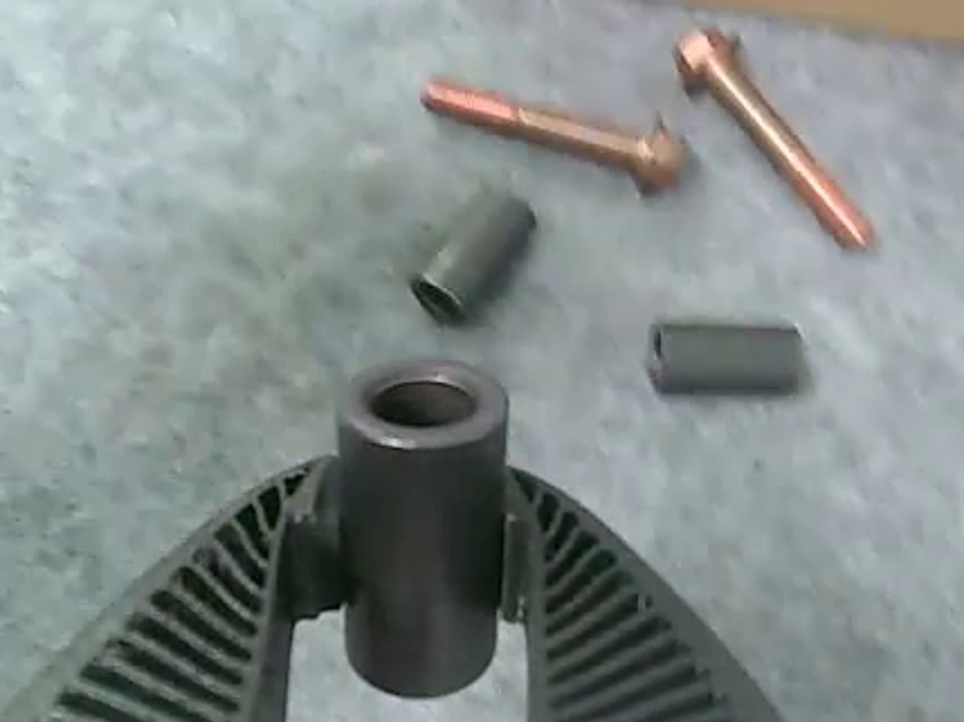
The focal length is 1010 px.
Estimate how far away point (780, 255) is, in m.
0.276
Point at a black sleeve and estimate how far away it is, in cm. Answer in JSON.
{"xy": [419, 518], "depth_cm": 11.1}
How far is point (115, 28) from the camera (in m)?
0.303
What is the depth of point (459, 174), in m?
0.284
